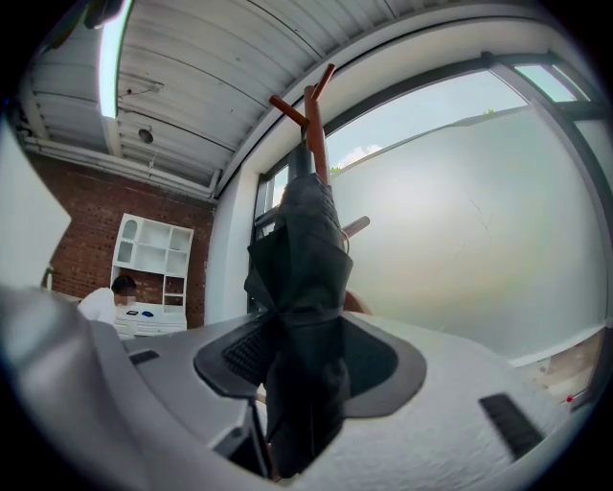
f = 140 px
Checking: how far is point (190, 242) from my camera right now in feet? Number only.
5.6

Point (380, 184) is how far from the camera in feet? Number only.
2.5

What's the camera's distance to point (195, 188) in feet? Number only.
5.7

